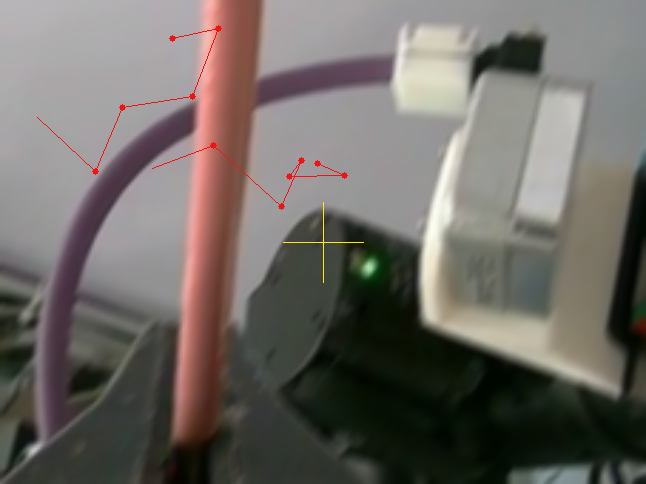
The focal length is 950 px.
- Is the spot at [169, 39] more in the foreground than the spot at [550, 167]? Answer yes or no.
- No.
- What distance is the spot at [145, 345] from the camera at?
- 12.5 cm.
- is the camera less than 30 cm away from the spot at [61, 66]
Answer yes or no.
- No.
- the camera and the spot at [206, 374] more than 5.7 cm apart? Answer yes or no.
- Yes.
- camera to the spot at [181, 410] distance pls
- 10.3 cm.
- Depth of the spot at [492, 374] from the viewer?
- 29.6 cm.
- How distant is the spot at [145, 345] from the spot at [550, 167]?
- 10.6 cm.
